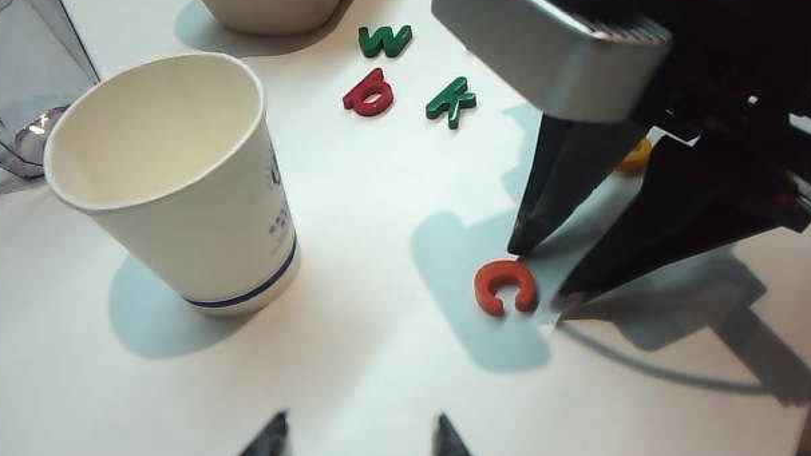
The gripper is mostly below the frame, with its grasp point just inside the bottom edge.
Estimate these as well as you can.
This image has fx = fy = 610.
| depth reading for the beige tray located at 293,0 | 34.9 cm |
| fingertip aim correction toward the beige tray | 6.6 cm to the left / 0.8 cm up |
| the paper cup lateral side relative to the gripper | left |
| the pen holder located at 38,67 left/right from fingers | 16.9 cm to the left |
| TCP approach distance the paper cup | 15.5 cm |
